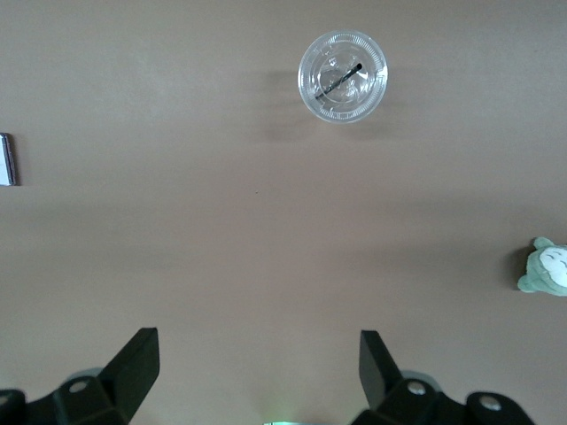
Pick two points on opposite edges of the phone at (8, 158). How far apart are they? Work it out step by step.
Actual span: about 8.6 cm
Edges: (8, 134), (8, 186)
Span in the image = 186 - 134 = 52 px
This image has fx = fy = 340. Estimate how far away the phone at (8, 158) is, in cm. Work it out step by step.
Depth = focal length * actual span / span in the image = 340 * 8.6 / 52 = 56.2 cm
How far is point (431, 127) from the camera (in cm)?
52.1
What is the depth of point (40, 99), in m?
0.542
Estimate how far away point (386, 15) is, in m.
0.485
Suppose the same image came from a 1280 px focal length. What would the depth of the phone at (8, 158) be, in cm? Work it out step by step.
Depth = focal length * actual span / span in the image = 1280 * 8.6 / 52 = 211.7 cm
